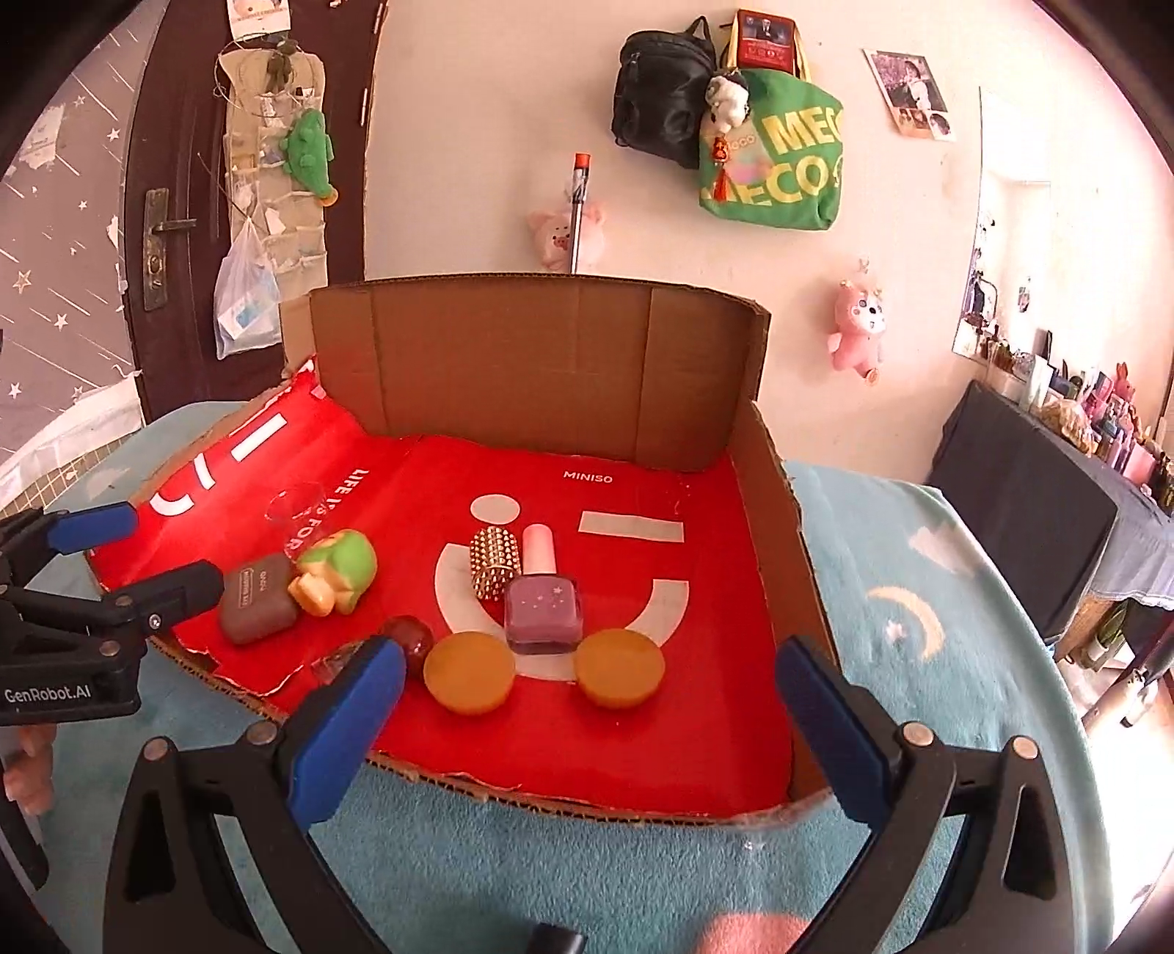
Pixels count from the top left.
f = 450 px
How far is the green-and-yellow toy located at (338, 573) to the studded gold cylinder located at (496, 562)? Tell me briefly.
It comes to 0.077 m.

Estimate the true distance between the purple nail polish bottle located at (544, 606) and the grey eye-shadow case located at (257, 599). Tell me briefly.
Roughly 0.146 m in a straight line.

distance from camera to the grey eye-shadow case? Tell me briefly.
I'd say 0.177 m.

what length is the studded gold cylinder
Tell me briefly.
It's about 0.038 m long.

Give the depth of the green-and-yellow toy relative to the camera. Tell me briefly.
I'd say 0.182 m.

